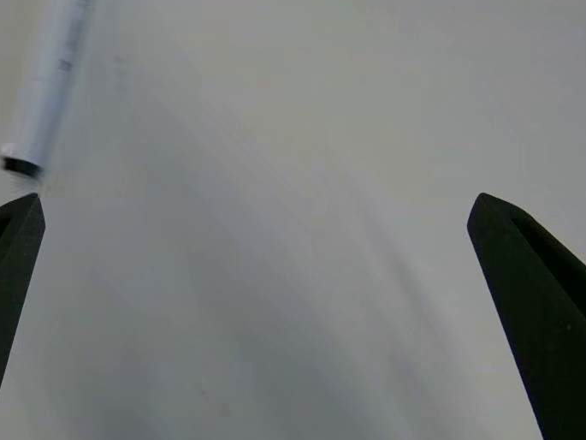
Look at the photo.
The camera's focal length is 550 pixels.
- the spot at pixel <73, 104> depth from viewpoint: 8.9 inches
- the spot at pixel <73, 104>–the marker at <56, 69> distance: 0.6 inches
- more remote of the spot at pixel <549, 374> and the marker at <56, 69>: the marker at <56, 69>
